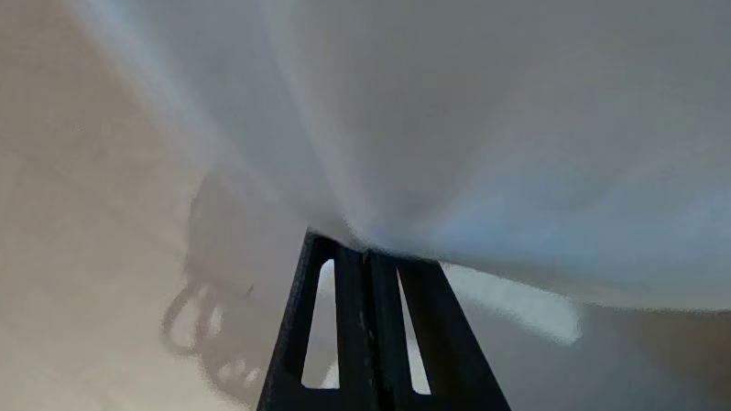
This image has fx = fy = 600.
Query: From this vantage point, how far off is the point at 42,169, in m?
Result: 0.726
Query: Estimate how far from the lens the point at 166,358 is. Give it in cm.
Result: 66.4
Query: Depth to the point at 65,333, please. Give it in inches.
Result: 28.0
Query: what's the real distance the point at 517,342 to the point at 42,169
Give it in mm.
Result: 600
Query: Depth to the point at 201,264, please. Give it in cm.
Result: 65.1
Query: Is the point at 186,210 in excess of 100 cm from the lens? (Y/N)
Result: N.
